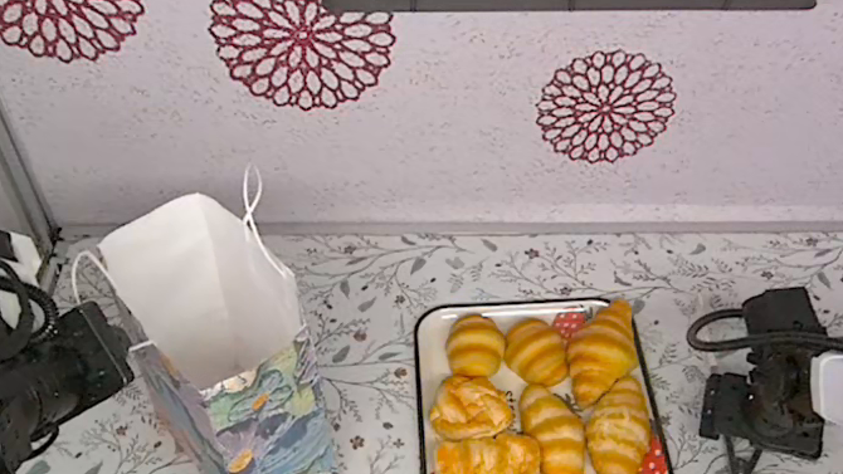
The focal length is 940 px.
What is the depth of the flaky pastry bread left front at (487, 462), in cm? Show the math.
Edges: (431, 471), (543, 452)
Physical size ≈ 11.6 cm
Apparent size = √((543 - 431)² + (471 - 452)²) = 114 px
Depth = focal length × physical size / apparent size = 940 × 11.6 / 114 = 95.6 cm
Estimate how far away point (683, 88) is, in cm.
113.5
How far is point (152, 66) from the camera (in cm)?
108.6
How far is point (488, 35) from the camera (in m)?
1.073
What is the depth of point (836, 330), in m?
1.140
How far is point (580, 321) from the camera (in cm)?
112.8
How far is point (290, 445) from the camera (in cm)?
88.5
